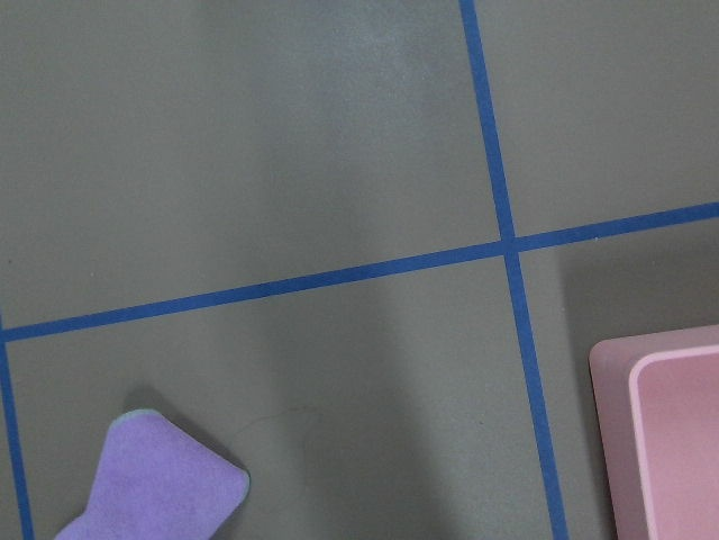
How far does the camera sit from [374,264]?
0.373 m

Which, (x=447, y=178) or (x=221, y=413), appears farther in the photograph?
(x=221, y=413)

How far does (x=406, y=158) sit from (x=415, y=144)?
1.1 centimetres

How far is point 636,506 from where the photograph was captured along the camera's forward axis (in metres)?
0.273

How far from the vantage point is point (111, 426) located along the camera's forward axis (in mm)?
372

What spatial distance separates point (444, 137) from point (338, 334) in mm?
159

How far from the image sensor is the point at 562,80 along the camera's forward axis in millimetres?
355

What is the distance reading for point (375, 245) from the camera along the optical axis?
373mm

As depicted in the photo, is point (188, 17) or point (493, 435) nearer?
point (493, 435)

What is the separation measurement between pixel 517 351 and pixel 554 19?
0.753 ft

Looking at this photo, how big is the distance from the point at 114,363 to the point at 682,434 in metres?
0.409

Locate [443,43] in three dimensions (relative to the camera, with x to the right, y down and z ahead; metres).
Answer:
(0.058, -0.159, 0.366)

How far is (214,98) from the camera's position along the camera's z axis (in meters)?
0.389

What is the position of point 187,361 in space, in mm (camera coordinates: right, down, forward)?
(-131, 70, 393)

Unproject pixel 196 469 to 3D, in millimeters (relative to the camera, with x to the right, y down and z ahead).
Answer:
(-116, 141, 365)

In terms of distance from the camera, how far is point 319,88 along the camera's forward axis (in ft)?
1.241

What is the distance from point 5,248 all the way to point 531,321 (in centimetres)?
40.8

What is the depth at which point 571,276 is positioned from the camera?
0.355 metres

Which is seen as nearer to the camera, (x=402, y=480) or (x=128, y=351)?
(x=402, y=480)

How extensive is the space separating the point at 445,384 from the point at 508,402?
4.4cm

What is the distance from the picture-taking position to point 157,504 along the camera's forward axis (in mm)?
352
